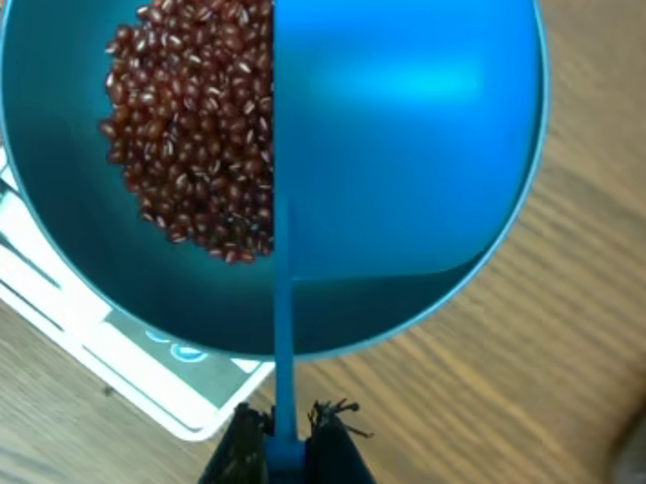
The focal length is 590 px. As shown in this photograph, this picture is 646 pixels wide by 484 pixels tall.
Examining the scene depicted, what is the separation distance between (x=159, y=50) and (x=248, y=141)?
0.047 m

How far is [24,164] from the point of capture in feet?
0.572

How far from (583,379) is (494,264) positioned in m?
0.077

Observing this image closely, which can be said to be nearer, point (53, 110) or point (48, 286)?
point (53, 110)

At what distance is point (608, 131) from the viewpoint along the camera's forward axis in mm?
293

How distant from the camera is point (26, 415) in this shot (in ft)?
0.916

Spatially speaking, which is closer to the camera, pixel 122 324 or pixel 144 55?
pixel 144 55

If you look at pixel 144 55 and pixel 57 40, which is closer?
pixel 57 40

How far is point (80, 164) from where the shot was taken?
20.5 centimetres

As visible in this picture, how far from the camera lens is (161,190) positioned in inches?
8.75

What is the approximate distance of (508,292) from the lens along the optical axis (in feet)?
0.974

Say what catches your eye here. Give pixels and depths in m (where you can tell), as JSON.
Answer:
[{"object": "bowl", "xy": [48, 102], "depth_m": 0.190}, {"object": "blue scoop", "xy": [401, 84]}, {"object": "beans", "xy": [190, 102], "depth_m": 0.215}]

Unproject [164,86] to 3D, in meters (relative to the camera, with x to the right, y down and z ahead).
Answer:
(-0.059, -0.058, 0.216)

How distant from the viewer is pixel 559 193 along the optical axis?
294 millimetres

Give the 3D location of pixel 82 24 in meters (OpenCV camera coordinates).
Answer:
(-0.083, -0.075, 0.199)

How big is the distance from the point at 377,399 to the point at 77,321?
147 millimetres

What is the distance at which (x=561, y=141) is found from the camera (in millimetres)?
291

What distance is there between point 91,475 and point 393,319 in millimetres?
188
